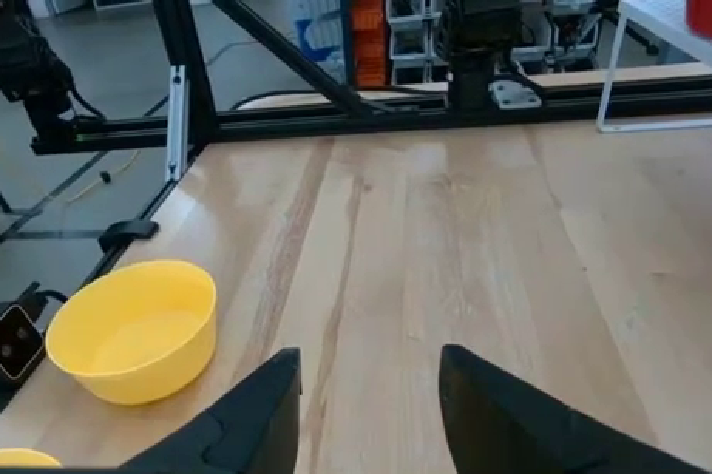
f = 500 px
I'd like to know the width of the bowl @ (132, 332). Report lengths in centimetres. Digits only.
11.5
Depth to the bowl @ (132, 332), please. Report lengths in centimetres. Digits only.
39.5
